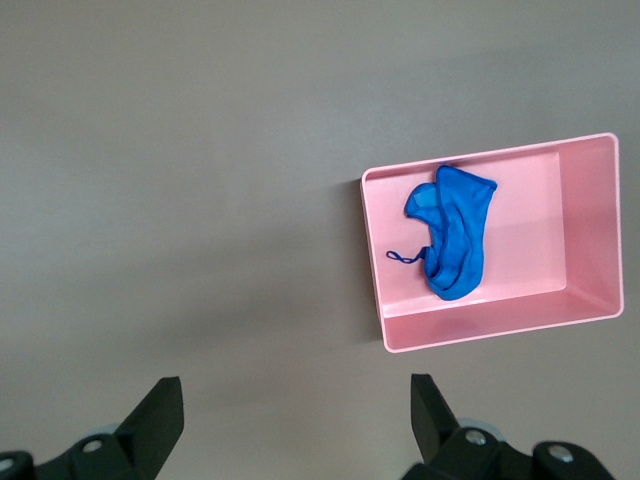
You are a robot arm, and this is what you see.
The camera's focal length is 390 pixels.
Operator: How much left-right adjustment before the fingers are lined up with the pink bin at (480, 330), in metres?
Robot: right by 0.232
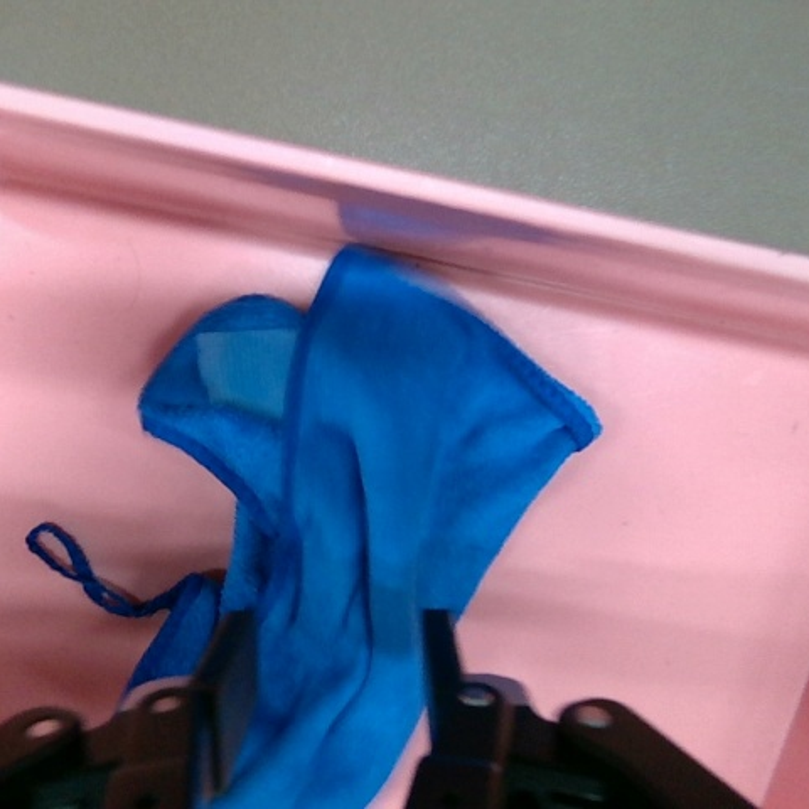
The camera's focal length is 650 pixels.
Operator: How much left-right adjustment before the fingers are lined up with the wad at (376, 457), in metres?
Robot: right by 0.010
